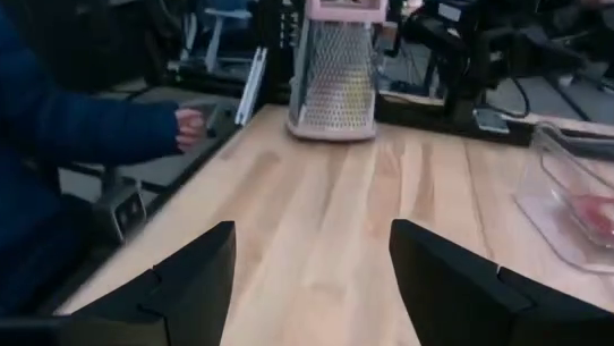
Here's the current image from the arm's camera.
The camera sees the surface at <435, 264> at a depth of 3.2 in.
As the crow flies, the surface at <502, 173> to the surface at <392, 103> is 9.5 in.
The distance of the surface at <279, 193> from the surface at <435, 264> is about 15.9 in.
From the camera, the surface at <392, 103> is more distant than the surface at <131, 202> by 14.0 in.
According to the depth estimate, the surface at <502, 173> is 22.7 in from the camera.
